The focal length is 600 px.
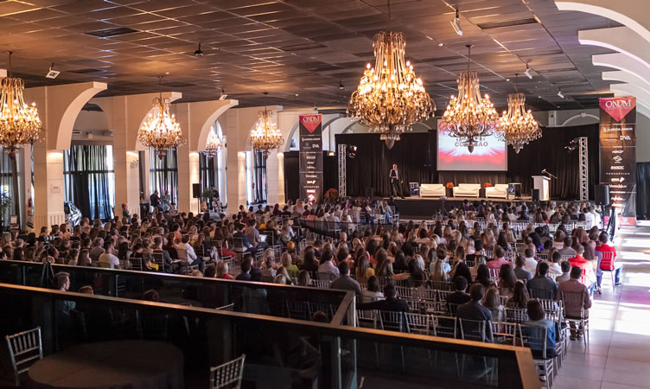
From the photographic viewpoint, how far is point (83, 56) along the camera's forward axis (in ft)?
40.0

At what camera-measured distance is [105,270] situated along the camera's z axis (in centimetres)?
591

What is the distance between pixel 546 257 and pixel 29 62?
1134 cm

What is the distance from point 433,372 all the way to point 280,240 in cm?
1168

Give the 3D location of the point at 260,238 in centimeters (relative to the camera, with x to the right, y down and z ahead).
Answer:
(-151, 102, 1401)

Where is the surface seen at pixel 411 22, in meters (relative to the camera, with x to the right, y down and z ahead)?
(1.40, -2.79, 9.72)

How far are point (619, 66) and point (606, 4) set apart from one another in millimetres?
5892

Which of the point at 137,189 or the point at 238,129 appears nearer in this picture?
the point at 137,189

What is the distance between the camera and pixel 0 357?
195 inches

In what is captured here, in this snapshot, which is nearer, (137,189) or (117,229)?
(117,229)

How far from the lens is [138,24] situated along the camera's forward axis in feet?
30.9

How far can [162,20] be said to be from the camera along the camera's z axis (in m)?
9.16

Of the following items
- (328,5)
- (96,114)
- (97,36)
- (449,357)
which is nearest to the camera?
(449,357)

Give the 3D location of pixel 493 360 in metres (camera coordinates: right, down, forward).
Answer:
(0.82, 0.81, 2.91)

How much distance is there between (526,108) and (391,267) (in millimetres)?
18669

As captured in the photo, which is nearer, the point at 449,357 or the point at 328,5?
the point at 449,357

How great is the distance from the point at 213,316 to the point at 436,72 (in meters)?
12.8

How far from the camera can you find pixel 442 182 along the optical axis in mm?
29344

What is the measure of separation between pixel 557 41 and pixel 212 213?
54.0 ft

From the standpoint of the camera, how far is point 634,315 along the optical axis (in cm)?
932

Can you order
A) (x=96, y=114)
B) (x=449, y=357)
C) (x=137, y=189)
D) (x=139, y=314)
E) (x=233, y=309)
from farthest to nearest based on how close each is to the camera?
(x=96, y=114)
(x=137, y=189)
(x=233, y=309)
(x=139, y=314)
(x=449, y=357)

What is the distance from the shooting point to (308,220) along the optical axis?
1652 cm

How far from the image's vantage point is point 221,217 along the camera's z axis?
1545 centimetres
